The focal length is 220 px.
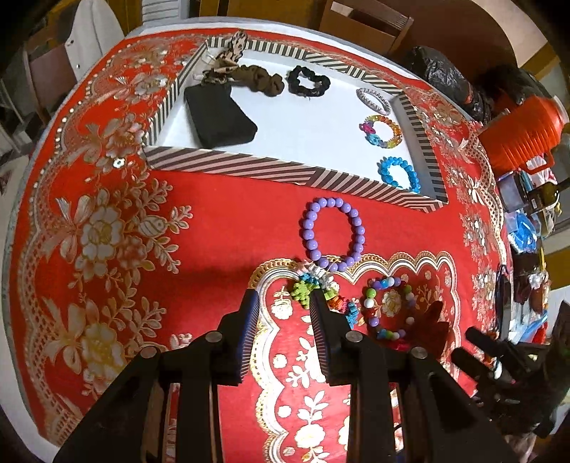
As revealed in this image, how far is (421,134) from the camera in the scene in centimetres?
25.5

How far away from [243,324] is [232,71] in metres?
0.250

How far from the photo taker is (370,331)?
0.595ft

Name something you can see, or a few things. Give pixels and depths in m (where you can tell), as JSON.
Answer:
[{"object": "orange container", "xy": [523, 132]}, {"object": "mixed bead bracelet", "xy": [388, 308]}, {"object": "bright charm bracelet", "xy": [301, 292]}, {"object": "striped tray", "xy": [227, 166], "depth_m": 0.172}, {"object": "purple bead bracelet", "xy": [333, 235]}]

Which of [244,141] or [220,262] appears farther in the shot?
[244,141]

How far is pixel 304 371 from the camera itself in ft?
0.522

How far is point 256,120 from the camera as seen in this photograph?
211mm

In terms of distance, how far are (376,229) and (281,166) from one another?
11.9 cm

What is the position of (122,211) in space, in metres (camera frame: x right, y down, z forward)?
(-0.144, -0.024, 0.153)

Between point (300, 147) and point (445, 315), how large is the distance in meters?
0.274

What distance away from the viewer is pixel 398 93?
28.4 cm

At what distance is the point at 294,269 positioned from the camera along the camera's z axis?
0.594 feet

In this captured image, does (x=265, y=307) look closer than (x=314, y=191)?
Yes

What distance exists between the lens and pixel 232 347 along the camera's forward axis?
76 millimetres

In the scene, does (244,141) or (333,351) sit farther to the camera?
(244,141)

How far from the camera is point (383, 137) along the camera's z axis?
262 millimetres

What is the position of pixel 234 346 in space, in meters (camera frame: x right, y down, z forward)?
(-0.020, 0.042, 0.077)

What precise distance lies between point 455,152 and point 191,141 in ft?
1.639
